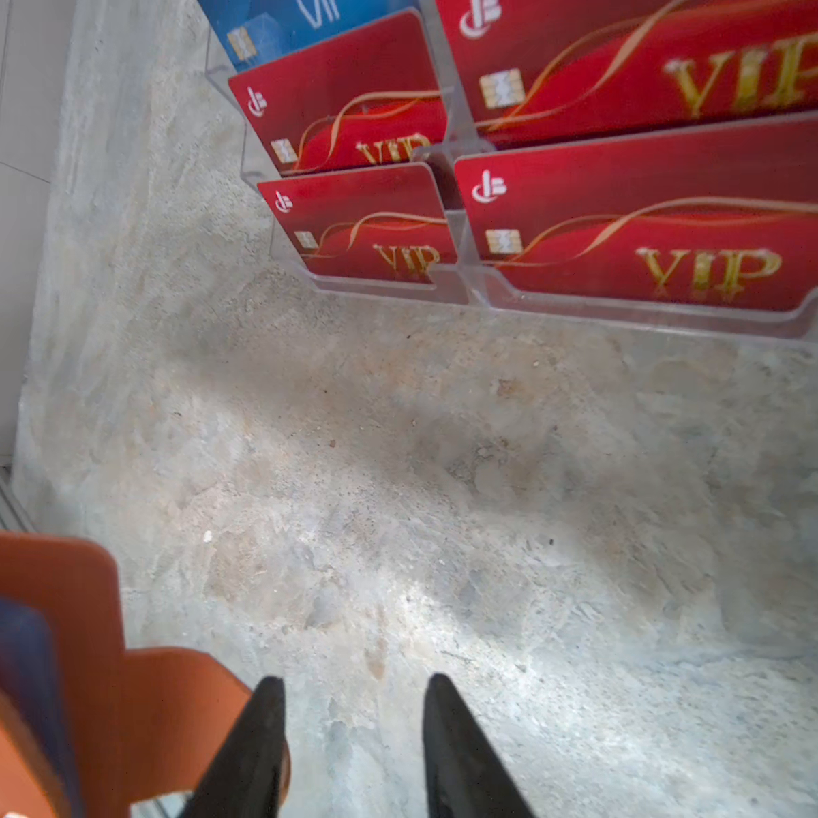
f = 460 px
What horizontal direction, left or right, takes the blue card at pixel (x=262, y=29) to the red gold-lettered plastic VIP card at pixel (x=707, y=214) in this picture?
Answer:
right
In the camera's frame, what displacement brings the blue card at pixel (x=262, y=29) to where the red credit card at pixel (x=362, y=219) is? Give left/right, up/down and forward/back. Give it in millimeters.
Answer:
35 mm right, then 53 mm down, then 17 mm forward
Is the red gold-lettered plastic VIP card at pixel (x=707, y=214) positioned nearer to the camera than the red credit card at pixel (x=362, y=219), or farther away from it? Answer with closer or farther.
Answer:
closer
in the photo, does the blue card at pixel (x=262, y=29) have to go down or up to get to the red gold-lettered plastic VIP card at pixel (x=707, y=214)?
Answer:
down
